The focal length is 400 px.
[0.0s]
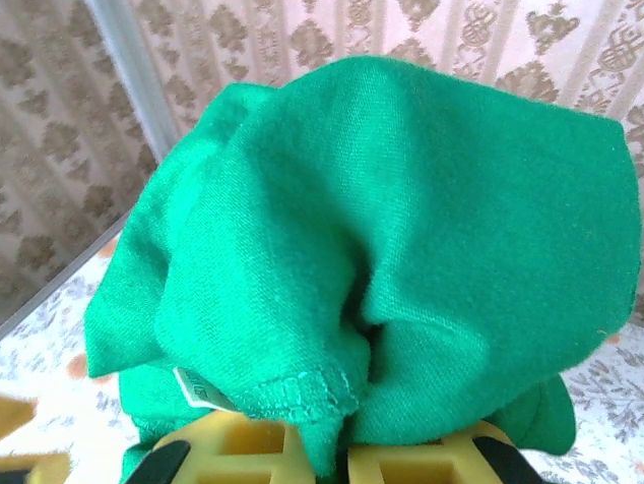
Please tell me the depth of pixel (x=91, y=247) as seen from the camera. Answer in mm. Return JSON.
{"value_mm": 730}
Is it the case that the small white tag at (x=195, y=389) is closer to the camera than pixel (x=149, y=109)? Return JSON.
{"value": true}
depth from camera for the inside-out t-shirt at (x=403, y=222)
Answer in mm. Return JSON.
{"value_mm": 61}
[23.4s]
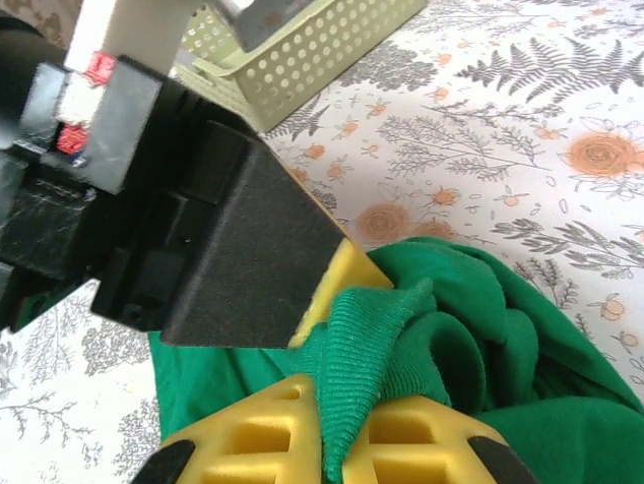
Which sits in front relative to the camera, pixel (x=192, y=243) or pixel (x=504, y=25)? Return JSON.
{"value": "pixel (x=192, y=243)"}
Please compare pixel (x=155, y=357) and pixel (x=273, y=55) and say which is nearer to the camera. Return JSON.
{"value": "pixel (x=155, y=357)"}
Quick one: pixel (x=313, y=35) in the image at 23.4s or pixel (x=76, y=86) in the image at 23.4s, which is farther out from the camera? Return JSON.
{"value": "pixel (x=313, y=35) in the image at 23.4s"}
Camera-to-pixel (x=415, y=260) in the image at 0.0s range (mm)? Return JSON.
{"value_mm": 60}
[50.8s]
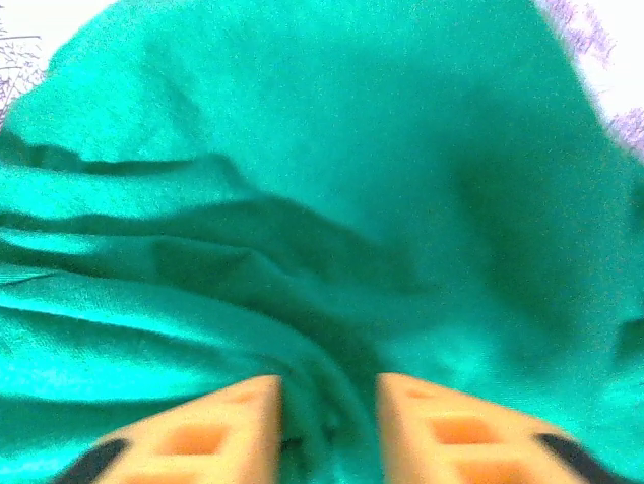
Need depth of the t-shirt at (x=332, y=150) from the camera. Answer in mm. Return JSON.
{"value_mm": 127}
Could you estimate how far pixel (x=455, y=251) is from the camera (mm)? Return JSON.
{"value_mm": 126}
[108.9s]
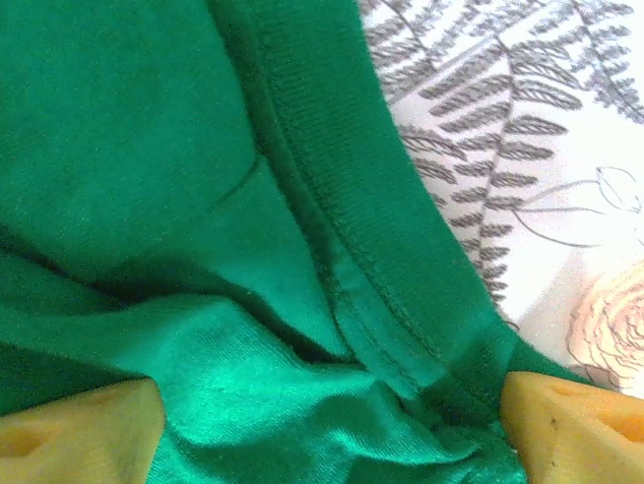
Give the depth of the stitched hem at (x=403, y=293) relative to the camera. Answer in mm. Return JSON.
{"value_mm": 78}
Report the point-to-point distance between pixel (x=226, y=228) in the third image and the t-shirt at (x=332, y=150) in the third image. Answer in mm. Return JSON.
{"value_mm": 44}
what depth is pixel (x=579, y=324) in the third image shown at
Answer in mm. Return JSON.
{"value_mm": 115}
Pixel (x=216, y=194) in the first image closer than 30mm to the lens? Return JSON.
{"value": false}
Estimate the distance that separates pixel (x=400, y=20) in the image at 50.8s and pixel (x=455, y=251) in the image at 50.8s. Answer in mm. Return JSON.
{"value_mm": 70}
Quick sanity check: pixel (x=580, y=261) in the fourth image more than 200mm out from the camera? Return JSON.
{"value": false}
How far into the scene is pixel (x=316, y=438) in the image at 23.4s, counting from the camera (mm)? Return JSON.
{"value_mm": 64}
